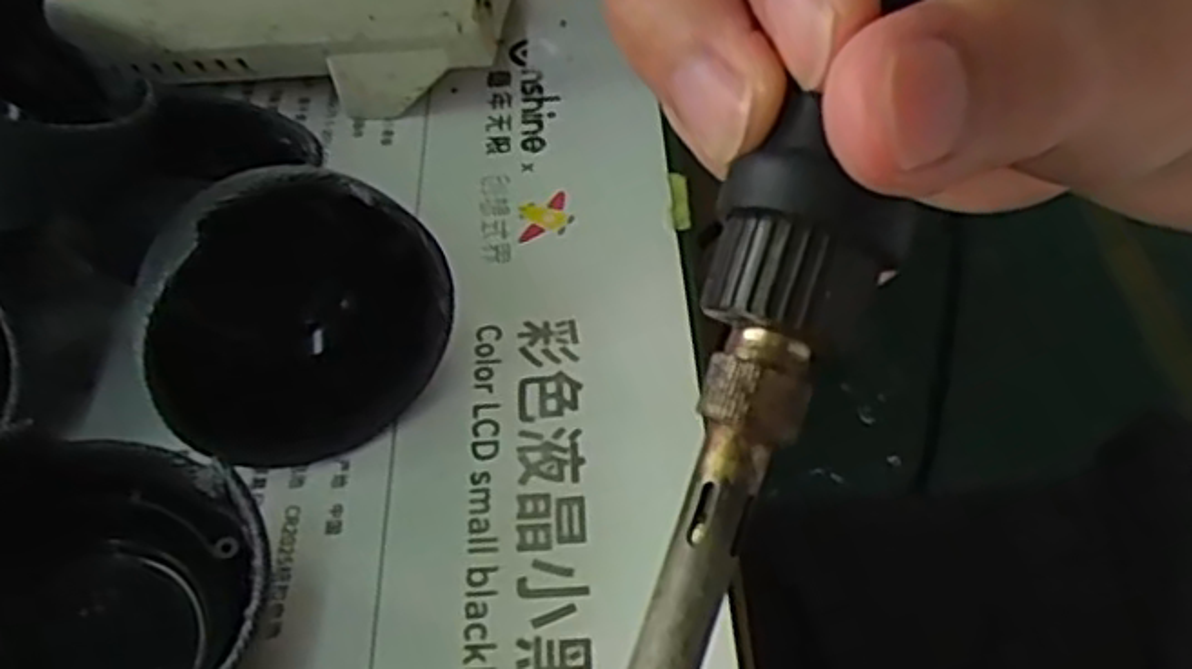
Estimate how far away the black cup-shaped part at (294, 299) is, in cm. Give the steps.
Endpoints: (135, 313), (454, 313)
Physical span: about 6.5 cm
Span in pixels = 454 - 135 = 319 px
Focal length: about 1050 px
Depth = focal length * physical span / span in pixels = 1050 * 6.5 / 319 = 21.4 cm
